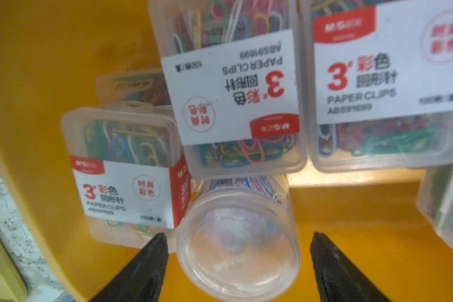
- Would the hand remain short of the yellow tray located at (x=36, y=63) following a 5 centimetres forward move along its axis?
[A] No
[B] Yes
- A
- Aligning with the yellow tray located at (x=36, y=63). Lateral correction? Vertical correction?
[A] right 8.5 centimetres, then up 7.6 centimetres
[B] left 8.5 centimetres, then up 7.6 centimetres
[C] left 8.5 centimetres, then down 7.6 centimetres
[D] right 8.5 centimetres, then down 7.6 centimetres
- B
